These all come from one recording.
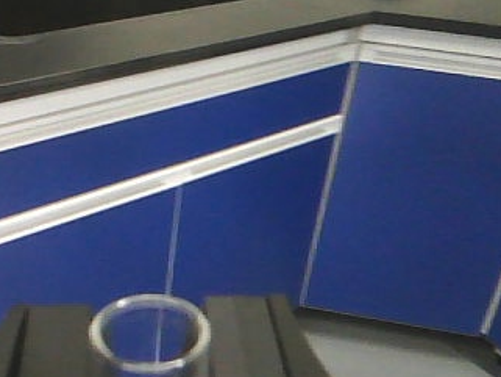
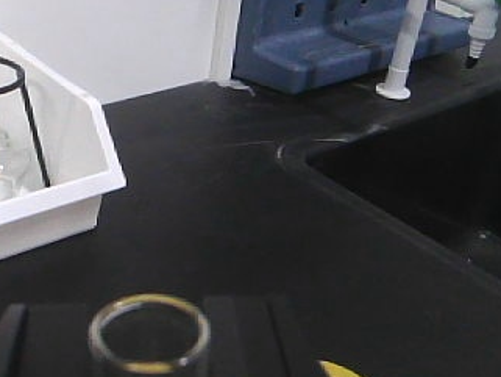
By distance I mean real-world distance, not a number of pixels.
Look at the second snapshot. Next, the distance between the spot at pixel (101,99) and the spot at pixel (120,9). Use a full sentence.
The spot at pixel (101,99) and the spot at pixel (120,9) sit about 0.4 ft from each other.
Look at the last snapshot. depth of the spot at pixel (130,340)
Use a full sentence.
The spot at pixel (130,340) lies at roughly 0.3 ft from the camera.
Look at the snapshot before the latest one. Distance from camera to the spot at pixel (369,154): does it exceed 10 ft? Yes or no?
No.
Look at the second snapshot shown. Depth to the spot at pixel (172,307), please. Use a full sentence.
Relative to the camera, the spot at pixel (172,307) sits at a depth of 0.4 ft.
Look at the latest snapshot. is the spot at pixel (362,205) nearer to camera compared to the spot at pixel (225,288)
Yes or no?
No.
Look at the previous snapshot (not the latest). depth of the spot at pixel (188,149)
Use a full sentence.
The distance between the lens and the spot at pixel (188,149) is 4.1 ft.
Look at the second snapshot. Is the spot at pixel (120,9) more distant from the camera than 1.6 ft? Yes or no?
Yes.
